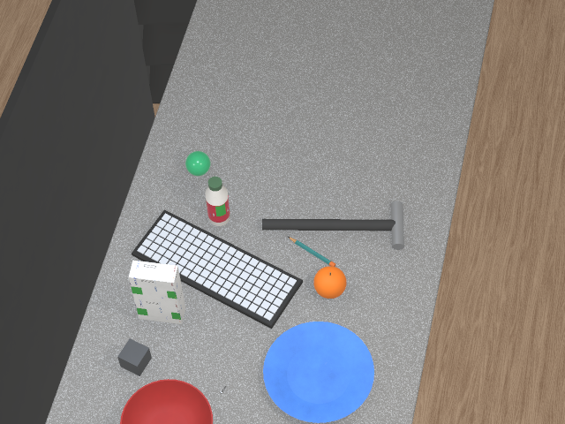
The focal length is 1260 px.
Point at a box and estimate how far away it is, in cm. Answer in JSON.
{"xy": [157, 291], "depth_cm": 256.4}
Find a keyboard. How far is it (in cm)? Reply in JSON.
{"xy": [219, 268], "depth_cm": 272.4}
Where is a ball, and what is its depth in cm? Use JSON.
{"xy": [198, 163], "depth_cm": 283.1}
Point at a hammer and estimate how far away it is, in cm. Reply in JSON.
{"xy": [346, 224], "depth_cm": 276.8}
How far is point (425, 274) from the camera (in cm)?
272.4
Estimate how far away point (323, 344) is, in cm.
263.4
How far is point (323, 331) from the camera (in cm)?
264.0
